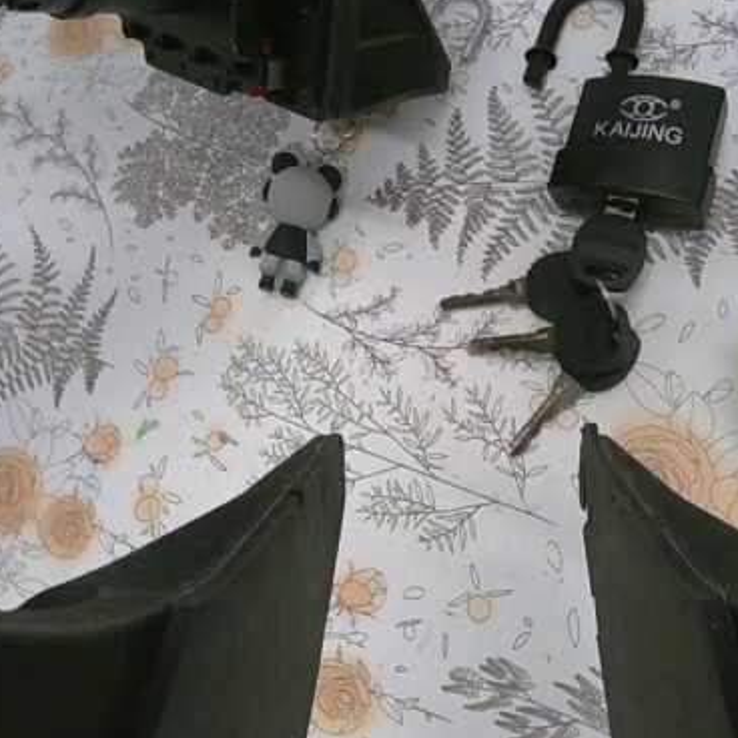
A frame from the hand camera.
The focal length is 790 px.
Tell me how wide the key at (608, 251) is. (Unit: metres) Probably around 0.03 metres.
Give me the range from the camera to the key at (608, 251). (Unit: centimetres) Estimated at 28 centimetres.
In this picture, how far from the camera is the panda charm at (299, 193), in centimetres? Depth: 33 centimetres.
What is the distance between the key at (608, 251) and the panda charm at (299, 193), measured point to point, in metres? Just about 0.13 metres.
